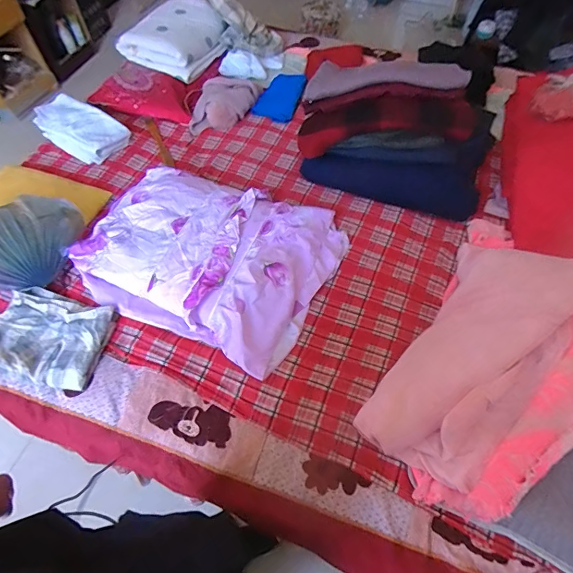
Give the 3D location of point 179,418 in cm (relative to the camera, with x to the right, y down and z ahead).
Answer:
(-26.5, 32.8, 98.7)

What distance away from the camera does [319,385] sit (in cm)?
101.1

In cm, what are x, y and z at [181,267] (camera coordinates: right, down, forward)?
(-28.8, -5.1, 110.8)

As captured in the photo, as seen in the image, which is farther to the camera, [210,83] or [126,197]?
[210,83]

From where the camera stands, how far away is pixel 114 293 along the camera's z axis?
115.4 centimetres

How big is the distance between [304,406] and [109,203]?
3.168 ft

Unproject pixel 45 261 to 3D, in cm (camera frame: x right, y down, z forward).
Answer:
(-72.7, -7.5, 121.9)

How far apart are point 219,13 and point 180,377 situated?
161.5 cm

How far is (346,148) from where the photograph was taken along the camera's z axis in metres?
1.298

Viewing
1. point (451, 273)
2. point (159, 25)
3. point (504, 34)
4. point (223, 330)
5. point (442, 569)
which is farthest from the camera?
point (504, 34)

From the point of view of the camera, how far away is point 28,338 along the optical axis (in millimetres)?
1113

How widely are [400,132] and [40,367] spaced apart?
121.9 centimetres

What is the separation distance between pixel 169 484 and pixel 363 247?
84.6cm

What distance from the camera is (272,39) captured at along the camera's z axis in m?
1.884

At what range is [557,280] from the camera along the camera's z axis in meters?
1.001

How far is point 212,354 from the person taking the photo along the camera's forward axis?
1055mm

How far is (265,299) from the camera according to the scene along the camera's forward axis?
3.538ft

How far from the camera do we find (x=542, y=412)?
0.888m

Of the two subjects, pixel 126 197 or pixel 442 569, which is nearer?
pixel 442 569

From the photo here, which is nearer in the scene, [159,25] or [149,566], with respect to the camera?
[149,566]

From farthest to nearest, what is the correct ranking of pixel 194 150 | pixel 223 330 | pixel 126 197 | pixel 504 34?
pixel 504 34 → pixel 194 150 → pixel 126 197 → pixel 223 330

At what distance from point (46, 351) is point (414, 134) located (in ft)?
4.018

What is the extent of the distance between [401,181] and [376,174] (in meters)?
0.084
